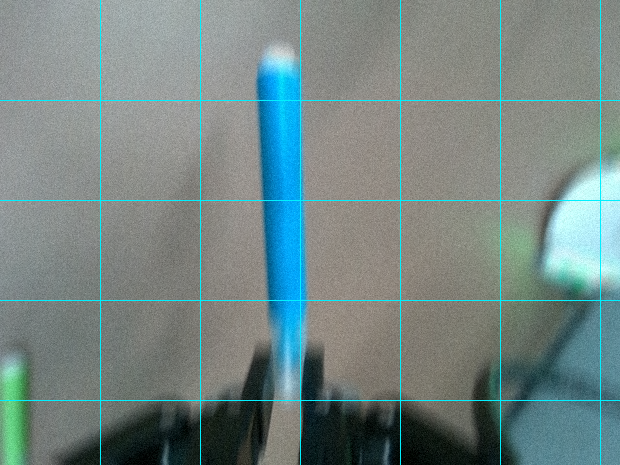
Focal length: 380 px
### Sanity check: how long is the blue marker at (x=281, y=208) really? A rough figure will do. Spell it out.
Five inches.

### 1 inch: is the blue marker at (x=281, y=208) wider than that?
No.

